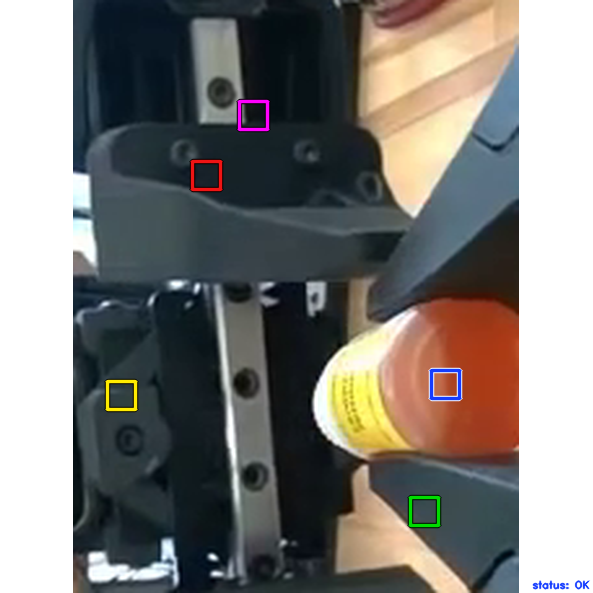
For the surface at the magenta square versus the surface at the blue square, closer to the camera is the surface at the blue square.
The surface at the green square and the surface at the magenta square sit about 13.0 cm from each other.
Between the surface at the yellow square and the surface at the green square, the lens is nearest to the surface at the green square.
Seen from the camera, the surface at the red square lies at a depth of 16.6 cm.
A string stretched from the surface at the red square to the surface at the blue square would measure 8.9 cm.
